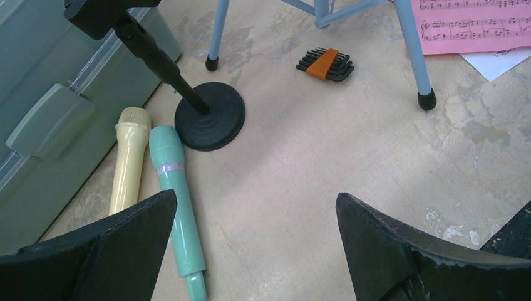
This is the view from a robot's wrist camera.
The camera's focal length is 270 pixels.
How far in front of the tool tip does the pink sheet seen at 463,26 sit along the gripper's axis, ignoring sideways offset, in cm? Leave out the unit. 28.4
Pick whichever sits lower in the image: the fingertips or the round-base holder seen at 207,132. The fingertips.
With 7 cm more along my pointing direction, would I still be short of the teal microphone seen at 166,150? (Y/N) Y.
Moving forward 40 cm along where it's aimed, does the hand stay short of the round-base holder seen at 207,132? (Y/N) N.
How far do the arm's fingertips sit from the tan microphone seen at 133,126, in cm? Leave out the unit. 30.7
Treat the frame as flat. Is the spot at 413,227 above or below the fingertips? Below.
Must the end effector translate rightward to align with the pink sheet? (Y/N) Y.
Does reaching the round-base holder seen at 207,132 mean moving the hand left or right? left
